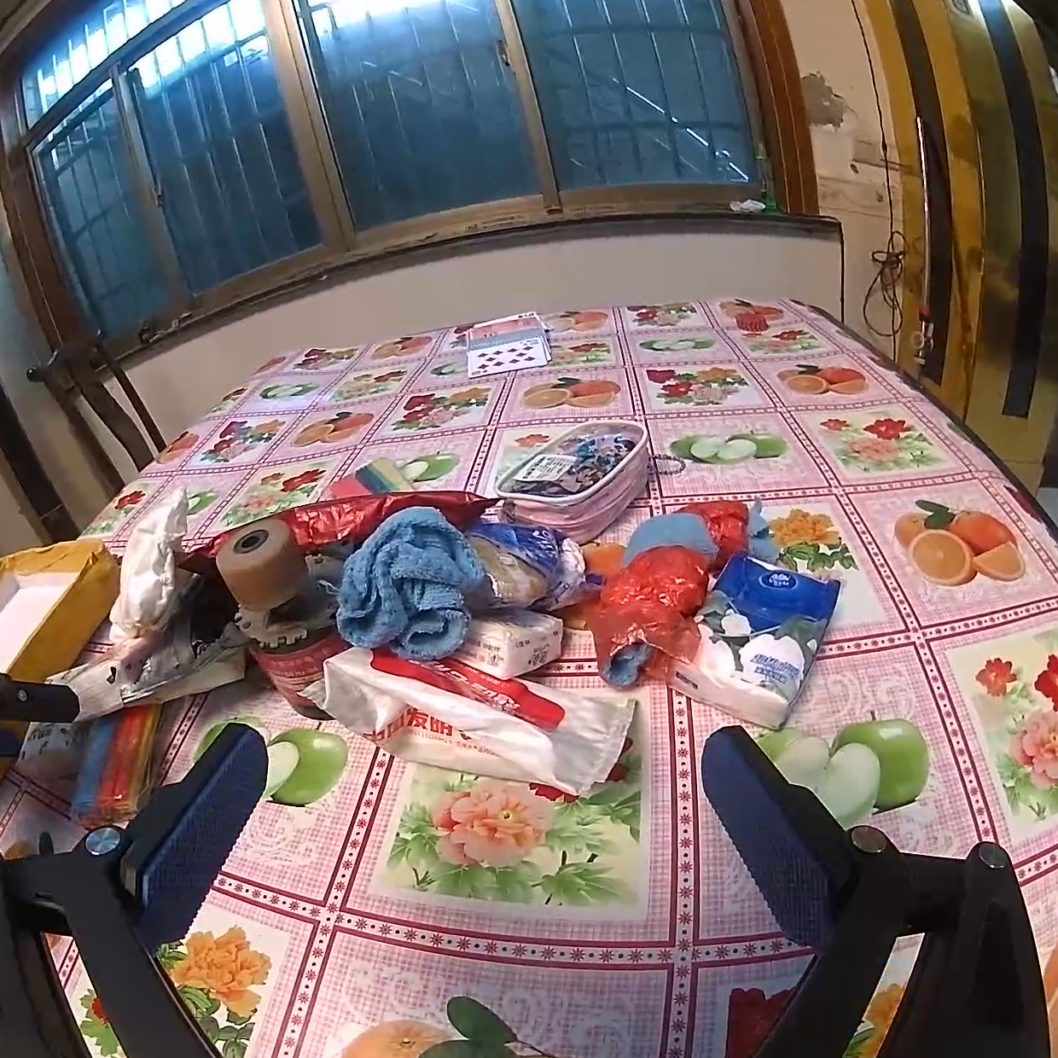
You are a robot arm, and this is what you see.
To grasp the blue towel near (404, 586), what opening width is needed, in cm? Answer in JSON.
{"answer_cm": 4.4}
Depth to the blue-topped tissue pack near (764, 618), please. Give it in cm. Answer in JSON.
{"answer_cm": 19.2}
Roughly how far is the blue-topped tissue pack near (764, 618) from the blue towel near (404, 586) in the actual scene, in cm? Answer in JSON.
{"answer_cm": 14.4}
